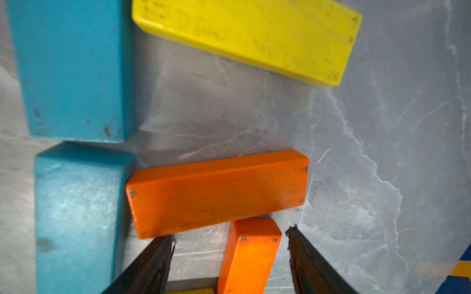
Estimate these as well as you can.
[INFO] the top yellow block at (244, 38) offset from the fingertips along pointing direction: 0.5 inches
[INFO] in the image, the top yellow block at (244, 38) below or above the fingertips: above
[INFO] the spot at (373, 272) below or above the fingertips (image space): below
